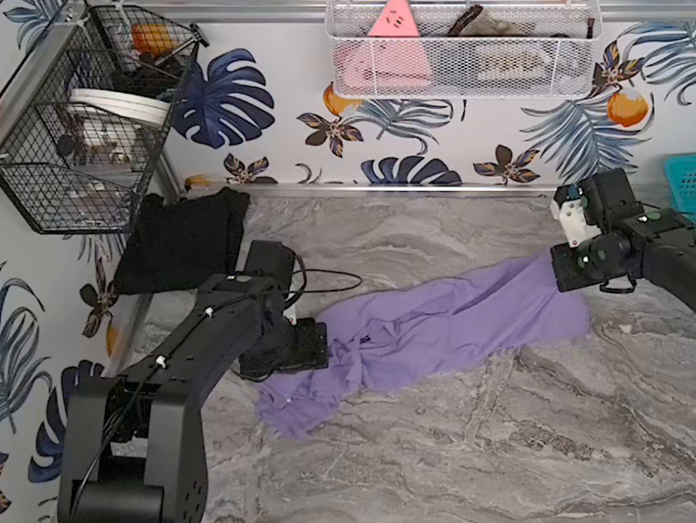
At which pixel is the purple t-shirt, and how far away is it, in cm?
(377, 340), 102.0 cm
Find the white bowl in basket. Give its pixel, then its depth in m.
(127, 106), 0.814 m
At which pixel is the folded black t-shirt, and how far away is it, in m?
(199, 231), 1.138 m
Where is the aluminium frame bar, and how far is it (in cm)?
(494, 4), 94.2 cm
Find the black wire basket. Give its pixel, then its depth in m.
(73, 149), 0.948 m
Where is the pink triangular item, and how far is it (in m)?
(393, 57), 0.883 m
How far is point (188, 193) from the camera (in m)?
1.266
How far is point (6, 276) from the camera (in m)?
0.791
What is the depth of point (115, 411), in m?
0.500
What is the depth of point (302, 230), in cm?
117.5
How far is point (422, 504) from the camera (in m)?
0.864
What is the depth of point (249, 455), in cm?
90.6
